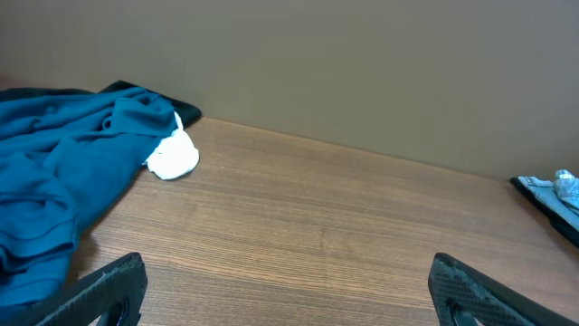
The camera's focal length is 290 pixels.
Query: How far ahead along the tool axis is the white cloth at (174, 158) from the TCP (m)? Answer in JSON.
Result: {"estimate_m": 0.313}
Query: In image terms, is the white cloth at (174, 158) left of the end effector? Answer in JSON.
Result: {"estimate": true}
